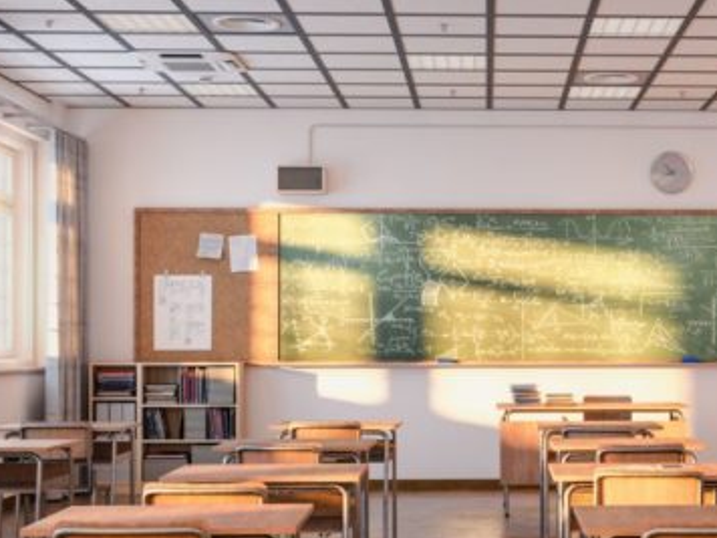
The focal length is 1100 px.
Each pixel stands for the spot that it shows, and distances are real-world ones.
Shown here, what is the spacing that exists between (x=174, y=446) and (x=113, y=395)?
659 millimetres

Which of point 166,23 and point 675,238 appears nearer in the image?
point 166,23

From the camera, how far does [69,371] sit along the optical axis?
381 inches

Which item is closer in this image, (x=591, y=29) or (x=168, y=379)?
(x=591, y=29)

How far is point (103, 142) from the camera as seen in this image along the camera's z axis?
34.0 feet

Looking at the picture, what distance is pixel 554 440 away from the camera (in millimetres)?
5845

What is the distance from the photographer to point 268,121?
399 inches

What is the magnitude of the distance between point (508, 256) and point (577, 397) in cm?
141

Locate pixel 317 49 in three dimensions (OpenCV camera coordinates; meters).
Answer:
(-0.27, -1.54, 8.02)

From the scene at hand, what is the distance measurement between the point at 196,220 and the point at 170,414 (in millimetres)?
1717

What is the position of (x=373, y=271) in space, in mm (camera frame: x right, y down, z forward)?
(146, 20, 9967)

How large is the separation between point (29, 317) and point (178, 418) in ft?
4.89

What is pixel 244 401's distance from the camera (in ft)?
32.9

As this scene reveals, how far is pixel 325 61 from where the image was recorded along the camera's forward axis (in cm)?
835

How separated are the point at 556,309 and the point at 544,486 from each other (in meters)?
3.83

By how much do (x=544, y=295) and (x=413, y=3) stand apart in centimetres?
374

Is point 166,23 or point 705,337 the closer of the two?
point 166,23

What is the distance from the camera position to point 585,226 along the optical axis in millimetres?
9783

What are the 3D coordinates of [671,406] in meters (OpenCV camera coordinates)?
(2.39, 1.04, 8.18)

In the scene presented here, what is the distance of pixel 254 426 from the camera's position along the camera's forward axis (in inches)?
397

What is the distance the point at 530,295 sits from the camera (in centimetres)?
981
